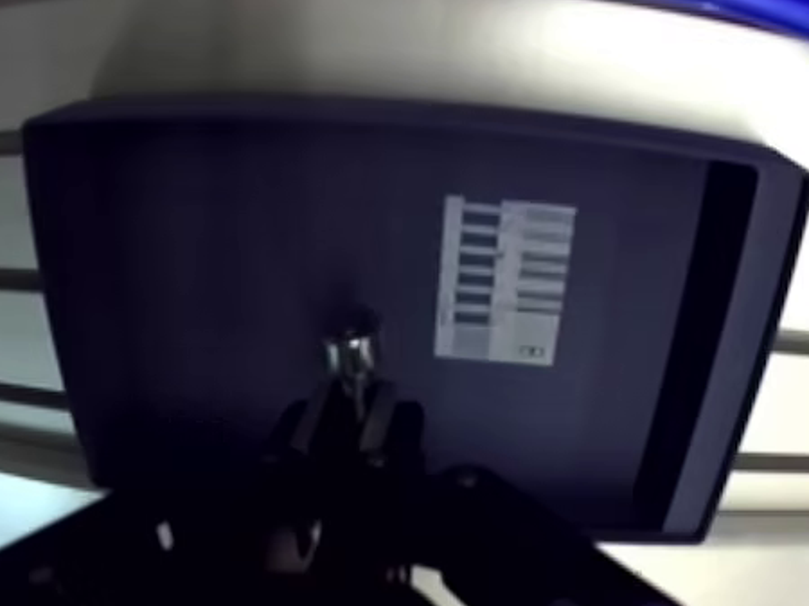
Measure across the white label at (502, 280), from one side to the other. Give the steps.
Physical size ≈ 3.6 cm
Edge pixels: (438, 275), (566, 286)
Size in pixels = sqrt((566 - 438)^2 + (286 - 275)^2) = 128 px
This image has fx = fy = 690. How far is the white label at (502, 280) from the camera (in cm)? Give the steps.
Distance from the camera = focal length * physical size / size in pixels = 690 * 3.6 / 128 = 19.4 cm
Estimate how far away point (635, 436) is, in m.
0.221
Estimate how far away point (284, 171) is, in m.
0.182
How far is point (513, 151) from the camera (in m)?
0.179
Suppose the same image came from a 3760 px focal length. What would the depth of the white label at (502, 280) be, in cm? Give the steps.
Distance from the camera = focal length * physical size / size in pixels = 3760 * 3.6 / 128 = 105.8 cm
